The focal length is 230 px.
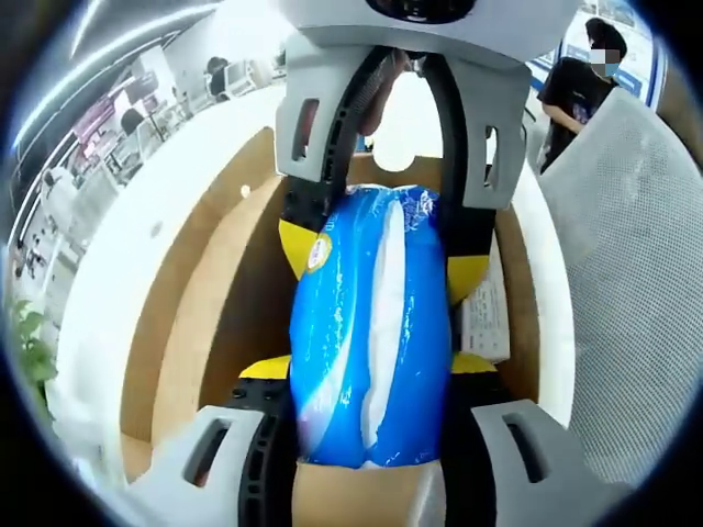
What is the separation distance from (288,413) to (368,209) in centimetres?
9.2

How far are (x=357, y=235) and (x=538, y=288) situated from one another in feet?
0.629

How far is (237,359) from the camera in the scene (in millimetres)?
110

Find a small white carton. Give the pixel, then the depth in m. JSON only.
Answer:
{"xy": [483, 318], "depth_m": 0.112}

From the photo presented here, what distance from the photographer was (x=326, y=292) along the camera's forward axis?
89 millimetres

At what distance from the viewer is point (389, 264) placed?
0.092 metres

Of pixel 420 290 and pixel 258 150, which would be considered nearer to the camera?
pixel 420 290

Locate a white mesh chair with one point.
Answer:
(626, 306)

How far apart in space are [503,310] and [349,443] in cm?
10.6

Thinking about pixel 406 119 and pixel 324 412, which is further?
pixel 406 119

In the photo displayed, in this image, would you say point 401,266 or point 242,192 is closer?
point 401,266

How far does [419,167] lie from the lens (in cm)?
15.6

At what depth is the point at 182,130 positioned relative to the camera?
2.145 feet

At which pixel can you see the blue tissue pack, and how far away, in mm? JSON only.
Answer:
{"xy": [371, 328], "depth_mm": 79}

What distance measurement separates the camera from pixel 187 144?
50.6cm

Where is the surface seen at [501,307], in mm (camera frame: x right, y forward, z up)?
(80, 114, -30)

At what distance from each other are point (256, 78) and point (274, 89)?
422.2 centimetres

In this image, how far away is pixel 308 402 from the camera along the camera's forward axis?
67mm

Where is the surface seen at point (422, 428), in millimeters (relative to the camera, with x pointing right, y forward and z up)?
(20, 60, -57)

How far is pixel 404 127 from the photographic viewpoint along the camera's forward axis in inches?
13.28

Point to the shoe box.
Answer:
(209, 306)
